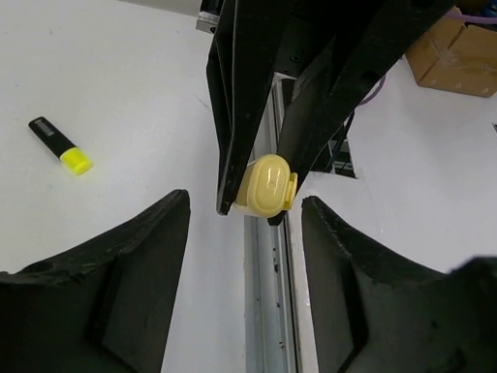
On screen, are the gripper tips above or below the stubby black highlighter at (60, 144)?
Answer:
below
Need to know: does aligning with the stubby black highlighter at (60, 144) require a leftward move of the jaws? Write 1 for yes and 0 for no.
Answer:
1
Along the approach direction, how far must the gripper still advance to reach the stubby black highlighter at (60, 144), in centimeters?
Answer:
25.1 cm
